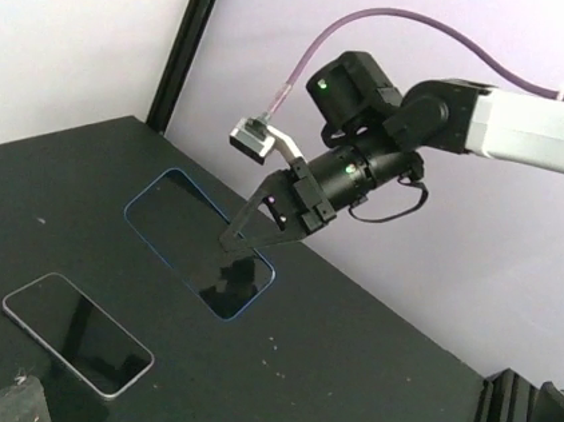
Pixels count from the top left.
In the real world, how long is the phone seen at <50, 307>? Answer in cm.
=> 15.0
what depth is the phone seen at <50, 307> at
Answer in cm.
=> 52.2
